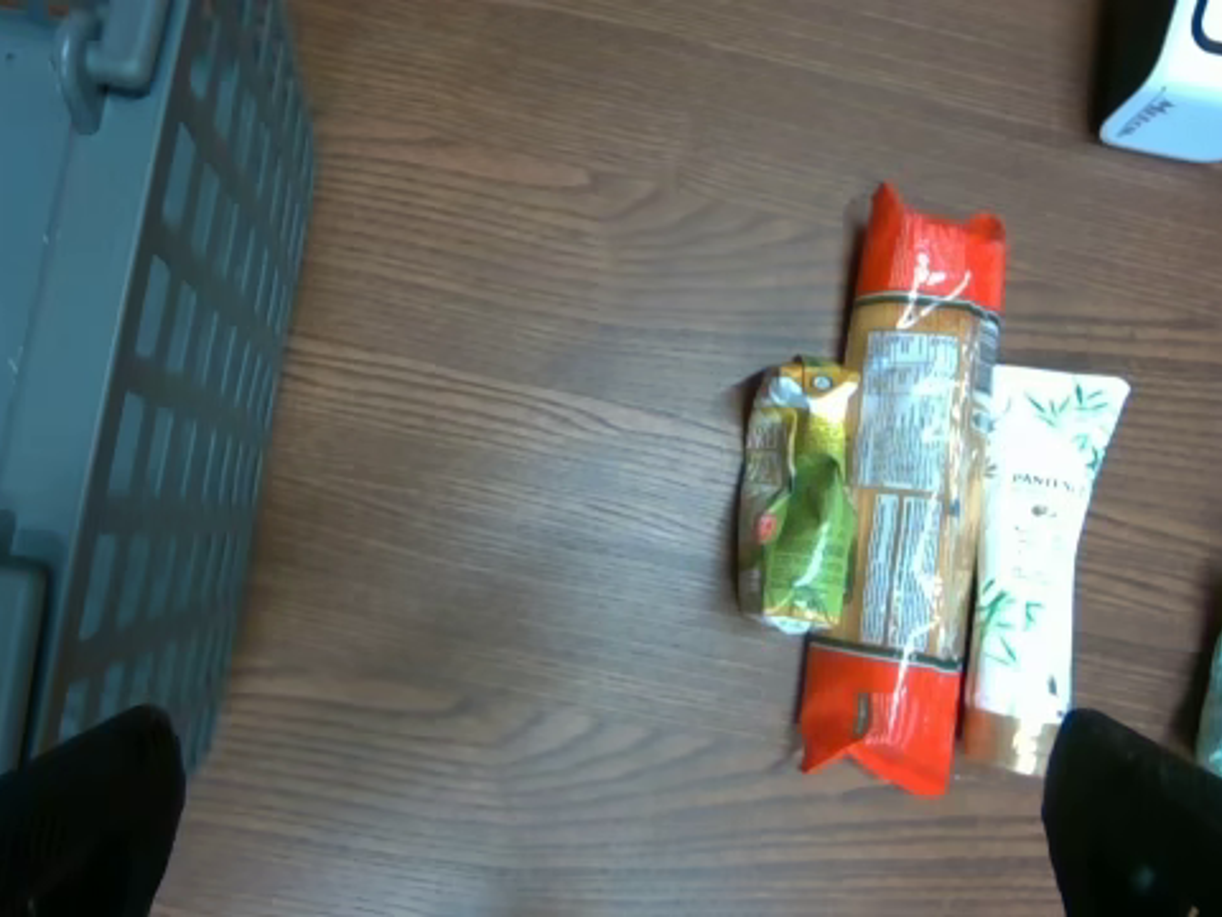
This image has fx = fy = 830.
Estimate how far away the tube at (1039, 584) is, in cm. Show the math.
True span ≈ 21.0 cm
Edges: (1019, 771), (1063, 373)
Apparent span = sqrt((1063 - 1019)^2 + (771 - 373)^2) = 400 px
Depth = focal length * true span / apparent span = 830 * 21.0 / 400 = 43.6 cm
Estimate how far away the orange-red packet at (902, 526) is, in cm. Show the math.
True span ≈ 28.0 cm
Edges: (871, 769), (943, 221)
Apparent span = sqrt((943 - 871)^2 + (769 - 221)^2) = 553 px
Depth = focal length * true span / apparent span = 830 * 28.0 / 553 = 42.0 cm
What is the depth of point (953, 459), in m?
0.414
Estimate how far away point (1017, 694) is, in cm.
40.2
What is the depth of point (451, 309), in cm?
43.8
